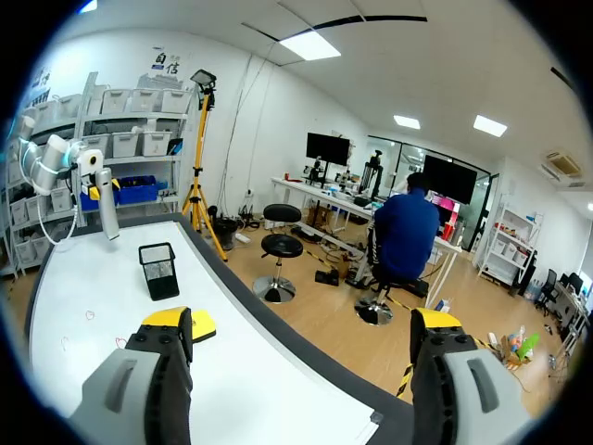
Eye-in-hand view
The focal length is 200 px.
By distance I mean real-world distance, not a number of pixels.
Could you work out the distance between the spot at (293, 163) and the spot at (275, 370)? The estimated distance from the spot at (275, 370) to the spot at (293, 163) is 11.7 feet.
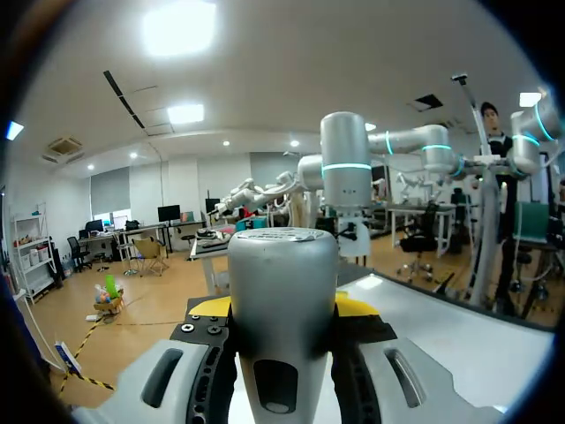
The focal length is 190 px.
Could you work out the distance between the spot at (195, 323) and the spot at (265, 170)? The estimated distance from the spot at (265, 170) to the spot at (195, 323) is 17.2 feet.
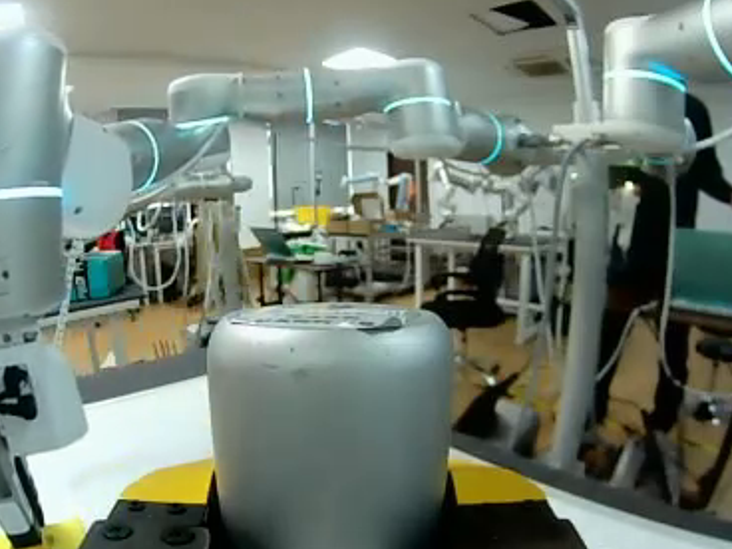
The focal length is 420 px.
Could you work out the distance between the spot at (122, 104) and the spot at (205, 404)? The estimated distance from the spot at (205, 404) to the spot at (122, 104) is 17.3 feet.
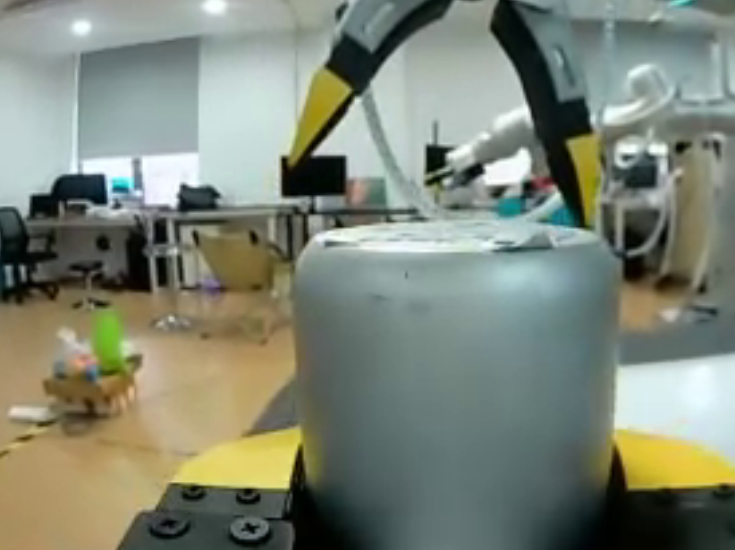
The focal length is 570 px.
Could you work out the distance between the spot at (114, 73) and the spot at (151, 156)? The estimated distance from the spot at (151, 156) to the spot at (114, 73) is 3.2 feet.
